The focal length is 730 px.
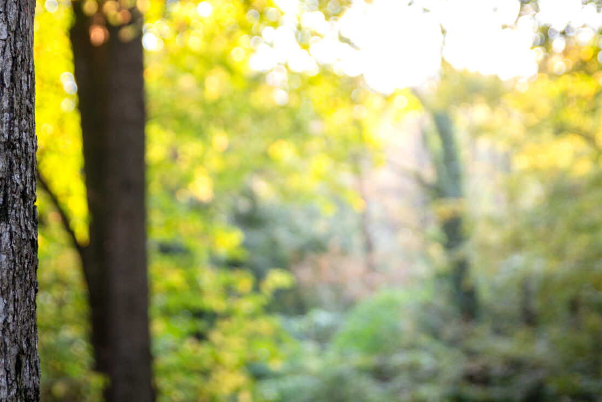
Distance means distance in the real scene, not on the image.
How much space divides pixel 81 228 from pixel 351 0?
3.55 meters

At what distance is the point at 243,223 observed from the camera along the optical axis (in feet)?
56.5

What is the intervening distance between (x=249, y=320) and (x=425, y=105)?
10.6 metres

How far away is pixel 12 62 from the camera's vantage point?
4.46 ft

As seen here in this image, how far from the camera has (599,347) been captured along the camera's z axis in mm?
12831

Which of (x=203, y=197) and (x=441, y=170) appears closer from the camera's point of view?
(x=203, y=197)

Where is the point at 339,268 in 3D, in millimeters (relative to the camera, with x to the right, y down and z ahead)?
(1238, 2167, 23665)

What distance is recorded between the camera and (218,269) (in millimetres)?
9046

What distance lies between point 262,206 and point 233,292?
848cm

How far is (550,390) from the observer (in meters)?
14.0

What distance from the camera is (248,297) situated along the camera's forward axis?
790 centimetres

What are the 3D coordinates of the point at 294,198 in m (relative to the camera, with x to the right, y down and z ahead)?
(-0.09, -0.05, 10.27)

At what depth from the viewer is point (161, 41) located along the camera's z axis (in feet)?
25.9

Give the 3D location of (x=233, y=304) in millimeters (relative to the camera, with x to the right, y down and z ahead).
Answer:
(-707, 1083, 7681)

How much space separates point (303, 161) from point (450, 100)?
713 centimetres

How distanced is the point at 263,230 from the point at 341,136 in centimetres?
905

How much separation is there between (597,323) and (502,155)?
17808mm

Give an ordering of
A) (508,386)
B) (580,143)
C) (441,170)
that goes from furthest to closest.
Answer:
(441,170) > (508,386) > (580,143)

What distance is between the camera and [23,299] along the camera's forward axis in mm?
1365

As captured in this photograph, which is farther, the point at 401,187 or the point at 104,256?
the point at 401,187

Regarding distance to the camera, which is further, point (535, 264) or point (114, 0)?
point (535, 264)

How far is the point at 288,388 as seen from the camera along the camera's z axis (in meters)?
16.6

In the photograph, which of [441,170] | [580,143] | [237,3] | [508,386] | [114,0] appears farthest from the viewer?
[441,170]
